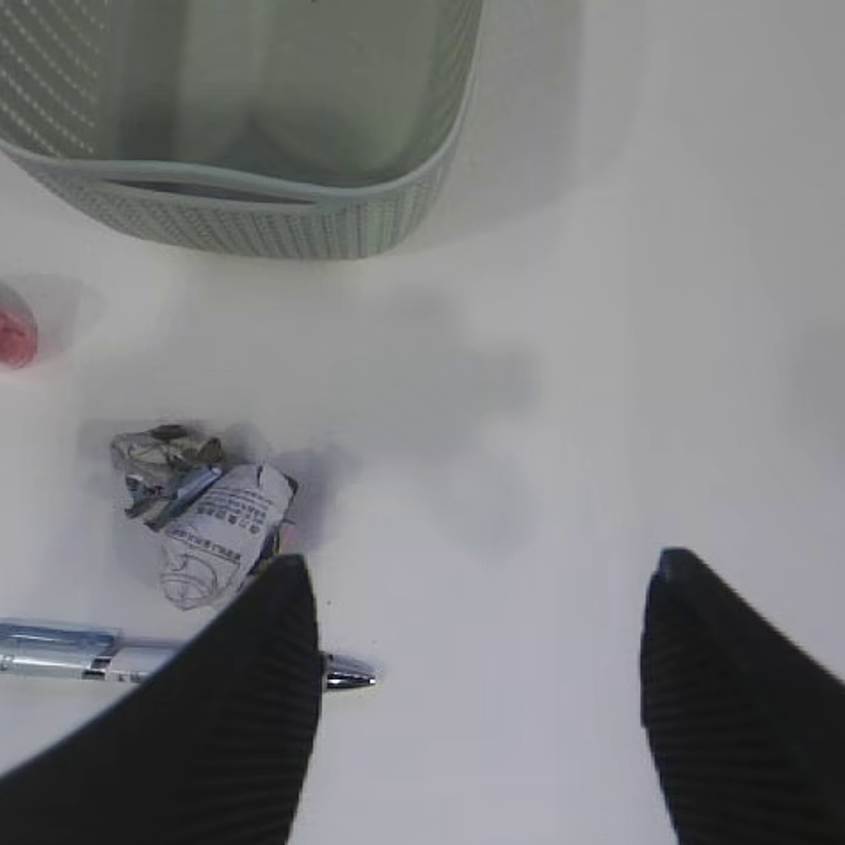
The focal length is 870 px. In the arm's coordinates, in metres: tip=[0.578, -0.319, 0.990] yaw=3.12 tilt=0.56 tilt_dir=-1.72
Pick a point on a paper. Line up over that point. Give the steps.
Paper: at (203, 506)
Spot straight below the gripper: (423, 535)
Offset right in the image ≈ -0.074 m
Offset up in the image ≈ 0.011 m
Image right, in the arm's axes = (cos(yaw), sin(yaw)) = (cos(3.12), sin(3.12)) = (-1.000, 0.022)
Image up, in the arm's axes = (-sin(yaw), cos(yaw)) = (-0.022, -1.000)
Move = offset right × image right + offset up × image up = -0.074 × (-1.000, 0.022) + 0.011 × (-0.022, -1.000) = (0.074, -0.013) m
Target = tip + move = (0.578, -0.319) + (0.074, -0.013) = (0.652, -0.332) m
Length of the move = √(0.074² + (-0.013)²) = 0.075 m
Lined up before moving (within 0.02 m)? 0.075 ≥ 0.02, so no
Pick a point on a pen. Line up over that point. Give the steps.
Pen: at (75, 657)
Spot straight below the gripper: (423, 535)
Offset right in the image ≈ -0.116 m
Offset up in the image ≈ -0.039 m
Image right, in the arm's axes = (cos(yaw), sin(yaw)) = (cos(3.12), sin(3.12)) = (-1.000, 0.022)
Image up, in the arm's axes = (-sin(yaw), cos(yaw)) = (-0.022, -1.000)
Move = offset right × image right + offset up × image up = -0.116 × (-1.000, 0.022) + (-0.039) × (-0.022, -1.000) = (0.117, 0.036) m
Target = tip + move = (0.578, -0.319) + (0.117, 0.036) = (0.695, -0.283) m
Length of the move = √(0.117² + 0.036²) = 0.122 m
Lined up before moving (within 0.02 m)? 0.122 ≥ 0.02, so no
